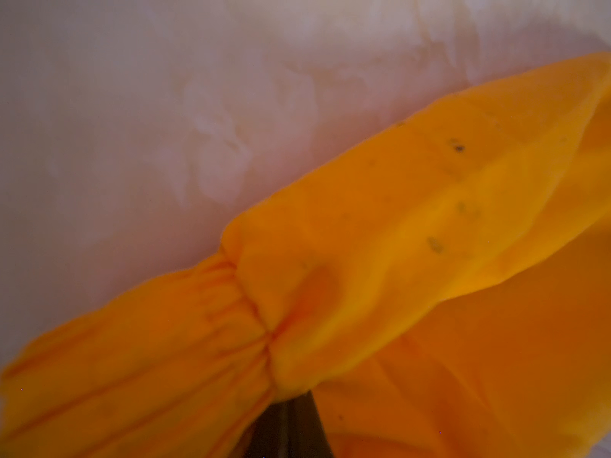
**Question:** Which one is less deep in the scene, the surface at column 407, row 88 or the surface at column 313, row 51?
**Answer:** The surface at column 313, row 51

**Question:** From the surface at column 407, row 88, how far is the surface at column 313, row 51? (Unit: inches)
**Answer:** Approximately 1.6 inches

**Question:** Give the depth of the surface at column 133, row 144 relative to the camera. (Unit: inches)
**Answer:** Approximately 2.3 inches

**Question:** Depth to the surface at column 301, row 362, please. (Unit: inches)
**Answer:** Approximately 2.8 inches

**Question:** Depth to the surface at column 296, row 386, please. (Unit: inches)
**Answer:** Approximately 3.0 inches

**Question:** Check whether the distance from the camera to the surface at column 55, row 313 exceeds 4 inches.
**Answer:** No

